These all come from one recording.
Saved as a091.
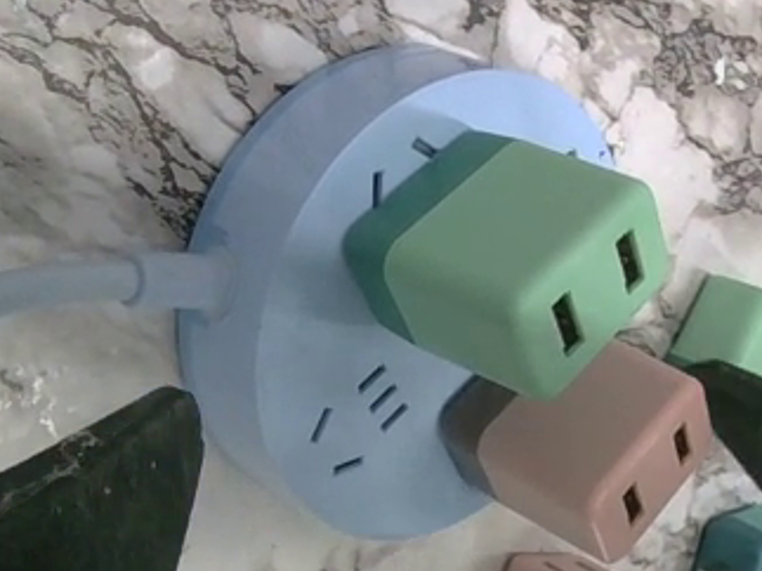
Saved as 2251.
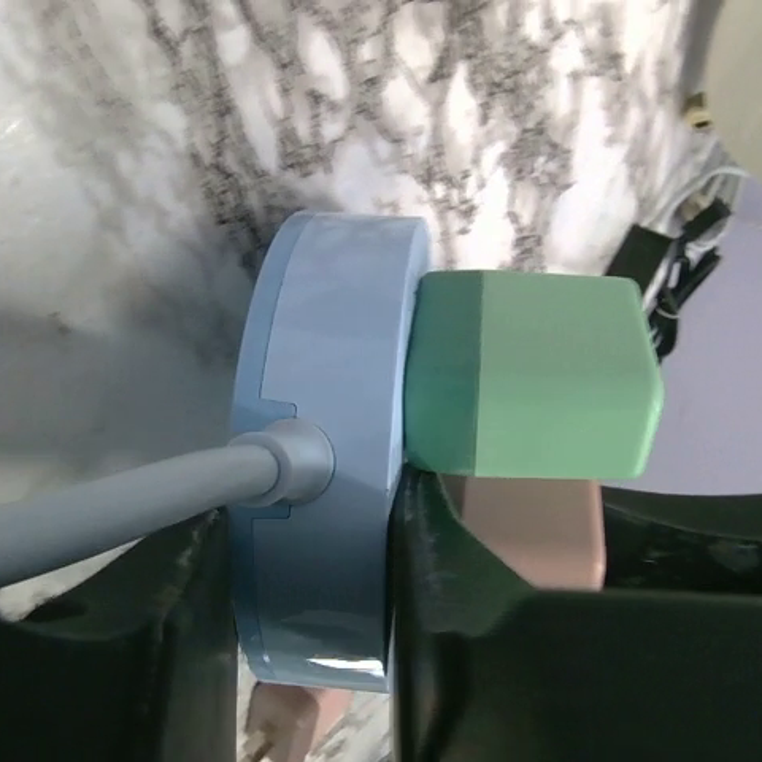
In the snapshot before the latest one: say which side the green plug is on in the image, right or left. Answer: right
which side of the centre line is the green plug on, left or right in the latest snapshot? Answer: right
